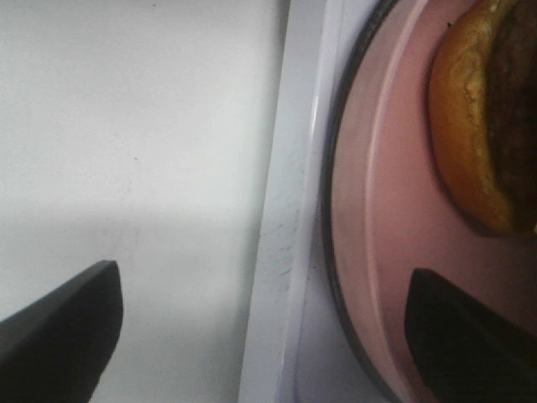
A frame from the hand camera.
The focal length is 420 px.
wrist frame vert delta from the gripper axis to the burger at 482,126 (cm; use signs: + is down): -4
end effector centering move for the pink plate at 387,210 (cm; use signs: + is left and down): (-5, +0)
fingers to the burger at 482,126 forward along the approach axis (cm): 4
